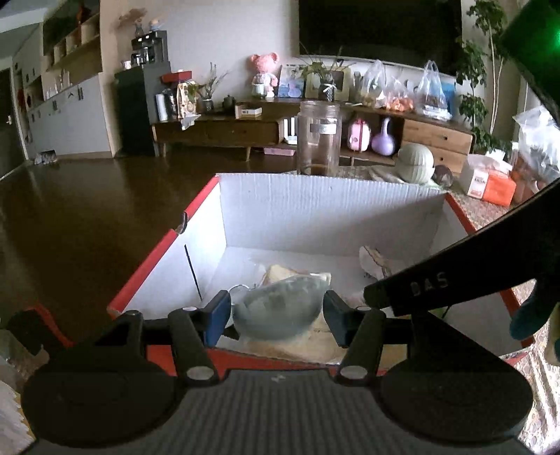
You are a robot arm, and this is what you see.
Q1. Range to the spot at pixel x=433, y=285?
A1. 8.4 cm

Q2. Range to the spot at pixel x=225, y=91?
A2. 199.4 cm

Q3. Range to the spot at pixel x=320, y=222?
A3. 31.3 cm

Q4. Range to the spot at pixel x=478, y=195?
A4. 47.6 cm

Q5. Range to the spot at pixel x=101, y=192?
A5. 177.3 cm

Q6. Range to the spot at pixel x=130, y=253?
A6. 118.9 cm

